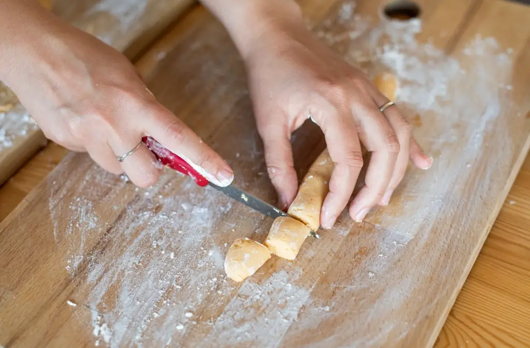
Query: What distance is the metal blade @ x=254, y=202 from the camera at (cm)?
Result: It's 50.6 cm away.
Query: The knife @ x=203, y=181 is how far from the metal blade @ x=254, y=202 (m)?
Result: 0.036 m
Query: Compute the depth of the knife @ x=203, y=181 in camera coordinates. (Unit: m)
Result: Around 0.498 m.
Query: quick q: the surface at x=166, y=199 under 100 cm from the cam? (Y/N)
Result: Y
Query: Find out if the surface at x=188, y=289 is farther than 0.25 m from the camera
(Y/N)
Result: Y
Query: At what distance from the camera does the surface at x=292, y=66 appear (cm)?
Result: It's 51.9 cm away.
